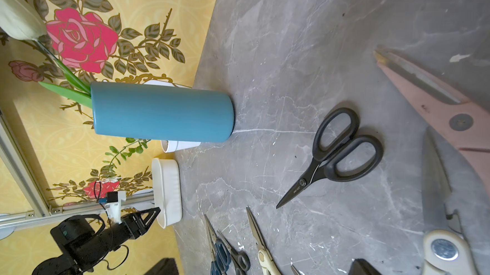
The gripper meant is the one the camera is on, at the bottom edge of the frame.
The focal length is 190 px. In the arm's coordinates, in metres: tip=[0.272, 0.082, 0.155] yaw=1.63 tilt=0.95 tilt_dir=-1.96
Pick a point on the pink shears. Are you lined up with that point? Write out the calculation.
Pink shears: pixel (463, 118)
Where the gripper would land if lowered vertically: (377, 205)
Gap right in the image ≈ 0.054 m
Gap up in the image ≈ 0.077 m
Image right, in the arm's axes = (cos(yaw), sin(yaw)) = (cos(1.63), sin(1.63)) = (-0.059, 0.998)
Image up, in the arm's axes = (-sin(yaw), cos(yaw)) = (-0.998, -0.059)
Move = gap right · image right + gap up · image up = 0.054 · (-0.059, 0.998) + 0.077 · (-0.998, -0.059) = (-0.080, 0.049) m
New position = tip + move = (0.272, 0.082) + (-0.080, 0.049) = (0.192, 0.131) m
Distance to move = √((-0.080)² + 0.049²) = 0.094 m
Lined up (within 0.02 m)? 0.094 ≥ 0.02, so no
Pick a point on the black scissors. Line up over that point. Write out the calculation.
Black scissors: pixel (333, 153)
Where the gripper would land if lowered vertically: (377, 205)
Gap right in the image ≈ -0.046 m
Gap up in the image ≈ 0.048 m
Image right, in the arm's axes = (cos(yaw), sin(yaw)) = (cos(1.63), sin(1.63)) = (-0.059, 0.998)
Image up, in the arm's axes = (-sin(yaw), cos(yaw)) = (-0.998, -0.059)
Move = gap right · image right + gap up · image up = -0.046 · (-0.059, 0.998) + 0.048 · (-0.998, -0.059) = (-0.045, -0.049) m
New position = tip + move = (0.272, 0.082) + (-0.045, -0.049) = (0.227, 0.033) m
Distance to move = √((-0.045)² + (-0.049)²) = 0.067 m
Lined up before moving (within 0.02 m)? 0.067 ≥ 0.02, so no
